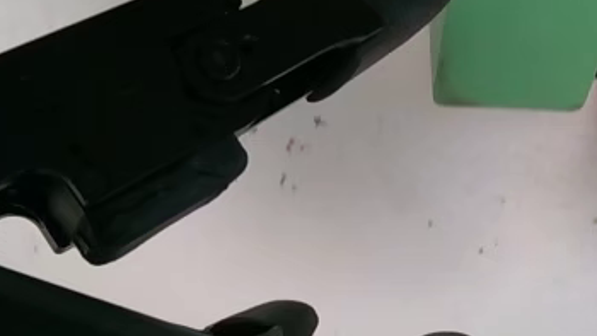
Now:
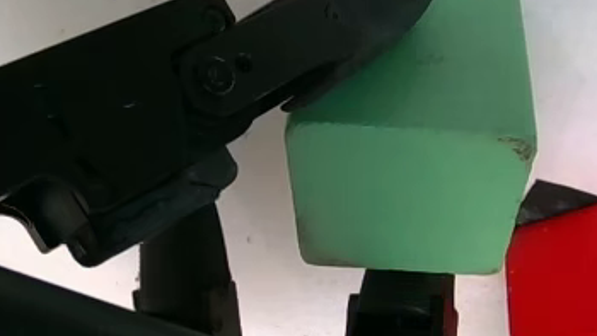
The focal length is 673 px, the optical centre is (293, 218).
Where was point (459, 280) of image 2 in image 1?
[564, 136]
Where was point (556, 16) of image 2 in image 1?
out of view
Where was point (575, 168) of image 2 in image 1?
out of view
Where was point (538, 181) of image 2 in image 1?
out of view
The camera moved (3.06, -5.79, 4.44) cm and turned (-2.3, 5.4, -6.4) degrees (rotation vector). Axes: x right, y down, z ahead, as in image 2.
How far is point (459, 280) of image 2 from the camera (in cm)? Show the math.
Same point in image 1: (564, 136)
Lens distortion: small
With the camera's turn undone = (564, 136) rotated by (2.3, -5.4, 6.4) degrees = (503, 138)
Shift in y = 138 - 280 = -142 px
Pixels from centre = 138 - 218 = -80 px
Depth = (focal length * move down - pixels from centre * move ahead) / shift = (673 * (-5.79) - (-80) * 4.44) / (-142) = (-3896.67 - (-355.2)) / (-142) = -3541.47 / (-142) = 24.9 cm
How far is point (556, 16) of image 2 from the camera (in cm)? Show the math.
Same point in image 1: out of view, so can't triangulate
Depth by eye: about 15.5 cm
